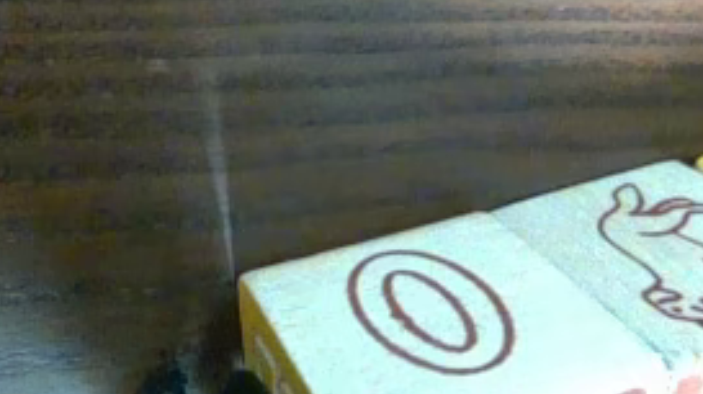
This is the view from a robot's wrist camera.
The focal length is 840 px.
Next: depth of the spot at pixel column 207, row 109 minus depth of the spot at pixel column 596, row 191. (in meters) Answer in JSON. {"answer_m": -0.025}
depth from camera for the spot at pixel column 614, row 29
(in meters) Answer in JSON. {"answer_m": 0.100}
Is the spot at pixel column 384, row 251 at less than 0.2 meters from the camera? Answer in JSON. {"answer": true}
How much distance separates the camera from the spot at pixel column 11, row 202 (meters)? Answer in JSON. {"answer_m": 0.077}
